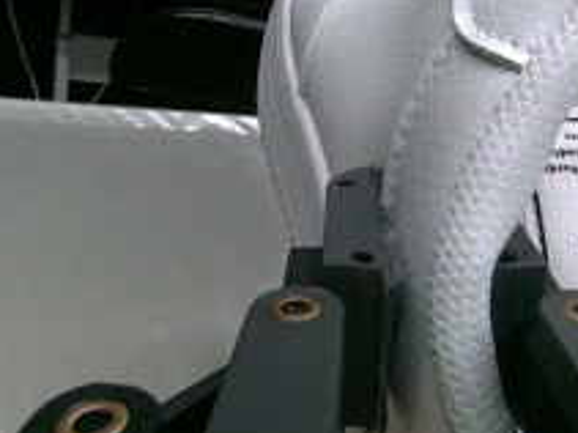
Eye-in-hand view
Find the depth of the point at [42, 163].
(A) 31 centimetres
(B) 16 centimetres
A
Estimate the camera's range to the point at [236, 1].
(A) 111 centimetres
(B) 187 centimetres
B
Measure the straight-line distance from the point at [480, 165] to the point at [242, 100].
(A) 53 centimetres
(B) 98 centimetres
B
